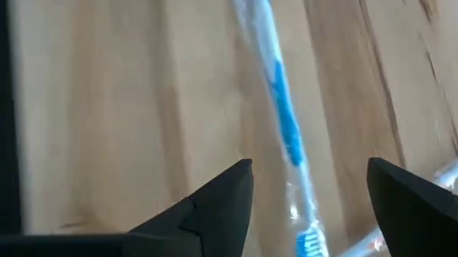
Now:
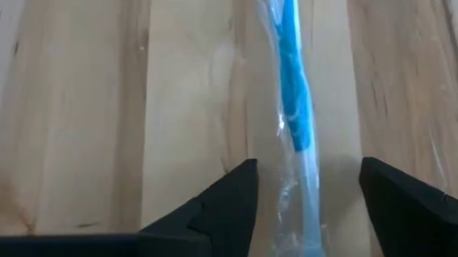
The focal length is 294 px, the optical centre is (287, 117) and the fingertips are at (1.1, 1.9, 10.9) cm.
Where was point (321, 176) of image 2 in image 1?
[312, 182]
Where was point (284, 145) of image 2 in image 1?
[286, 163]
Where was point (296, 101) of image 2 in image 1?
[291, 135]
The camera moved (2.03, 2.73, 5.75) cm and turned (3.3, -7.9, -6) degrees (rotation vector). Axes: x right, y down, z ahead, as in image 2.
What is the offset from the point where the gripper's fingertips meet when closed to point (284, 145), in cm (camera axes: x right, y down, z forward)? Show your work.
Same point in image 1: (286, 163)
Lens distortion: small
Without the rotation = (286, 163) rotated by (-3.3, 7.9, 6) degrees = (321, 183)
Parallax in y = 183 - 145 = 38 px
Pixels from centre = 183 - 117 = 66 px
Depth = (focal length * move down - pixels from centre * move ahead) / parallax = (294 * 2.73 - 66 * 5.75) / 38 = (802.62 - 379.5) / 38 = 423.12 / 38 = 11.1 cm
Right of the camera = (x - centre x) * depth / focal length = (284 - 287) * 11.1 / 294 = -0.1 cm
Down from the camera = (y - centre y) * depth / focal length = (145 - 117) * 11.1 / 294 = 1.1 cm
From the fingertips = (right, down, depth) - fingertips = (-0.1, 1.1, 11.1) - (1.1, 1.9, 10.9) = (-1.2, -0.8, 0.2) cm
Between the fingers? yes
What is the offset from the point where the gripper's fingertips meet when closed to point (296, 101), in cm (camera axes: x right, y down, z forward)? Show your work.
Same point in image 1: (291, 135)
Lens distortion: small
Without the rotation = (291, 135) rotated by (-3.3, 7.9, 6) degrees = (329, 155)
Parallax in y = 155 - 101 = 54 px
Pixels from centre = 155 - 117 = 38 px
Depth = (focal length * move down - pixels from centre * move ahead) / parallax = (294 * 2.73 - 38 * 5.75) / 54 = (802.62 - 218.5) / 54 = 584.12 / 54 = 10.8 cm
Right of the camera = (x - centre x) * depth / focal length = (296 - 287) * 10.8 / 294 = 0.3 cm
Down from the camera = (y - centre y) * depth / focal length = (101 - 117) * 10.8 / 294 = -0.6 cm
From the fingertips = (right, down, depth) - fingertips = (0.3, -0.6, 10.8) - (1.1, 1.9, 10.9) = (-0.8, -2.5, -0.1) cm
Between the fingers? no
